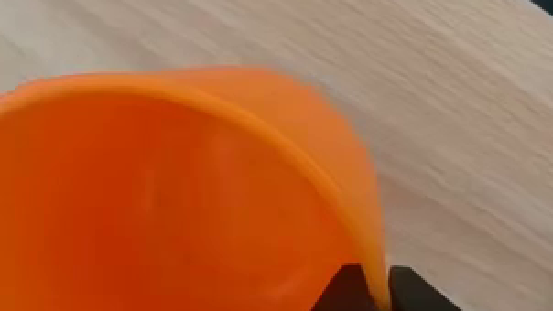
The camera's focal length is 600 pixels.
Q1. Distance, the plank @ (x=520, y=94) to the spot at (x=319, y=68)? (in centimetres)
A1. 7.5

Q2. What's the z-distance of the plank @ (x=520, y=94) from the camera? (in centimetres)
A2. 21.5

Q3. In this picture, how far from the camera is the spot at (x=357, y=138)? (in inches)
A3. 8.7

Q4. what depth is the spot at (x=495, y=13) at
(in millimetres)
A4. 218

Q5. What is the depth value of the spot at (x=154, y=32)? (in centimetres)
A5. 23.7

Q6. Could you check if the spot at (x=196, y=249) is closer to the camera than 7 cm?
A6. No

